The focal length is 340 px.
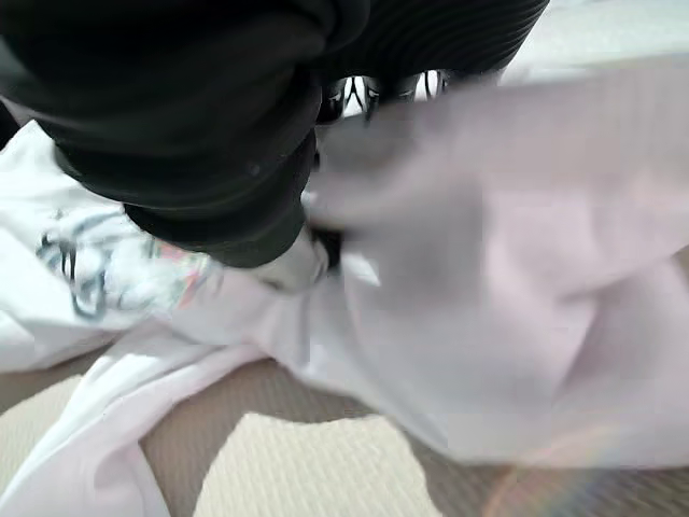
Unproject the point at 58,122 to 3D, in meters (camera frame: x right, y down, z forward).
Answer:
(-0.055, -0.031, 0.068)

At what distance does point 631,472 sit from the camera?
0.335 ft

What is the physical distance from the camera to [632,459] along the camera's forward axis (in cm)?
10.2

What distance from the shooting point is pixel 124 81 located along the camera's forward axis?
0.061m

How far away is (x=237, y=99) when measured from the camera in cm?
6.3

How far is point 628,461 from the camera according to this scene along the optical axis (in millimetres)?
102

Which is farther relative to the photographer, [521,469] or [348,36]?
[521,469]

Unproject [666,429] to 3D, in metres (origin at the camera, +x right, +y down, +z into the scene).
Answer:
(0.099, 0.046, 0.098)

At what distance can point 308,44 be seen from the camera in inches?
2.37

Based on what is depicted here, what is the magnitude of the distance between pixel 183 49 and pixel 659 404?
0.512ft

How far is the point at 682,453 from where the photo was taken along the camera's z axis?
0.098 metres

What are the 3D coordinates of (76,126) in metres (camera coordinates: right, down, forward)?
(-0.052, -0.030, 0.069)

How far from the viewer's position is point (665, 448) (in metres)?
0.099

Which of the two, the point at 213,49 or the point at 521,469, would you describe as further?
the point at 521,469

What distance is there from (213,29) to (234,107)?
1.4 centimetres

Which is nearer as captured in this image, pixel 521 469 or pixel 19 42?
pixel 19 42

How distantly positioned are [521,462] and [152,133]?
14.0 cm

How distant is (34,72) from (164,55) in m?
0.023

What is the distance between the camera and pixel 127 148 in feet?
0.235
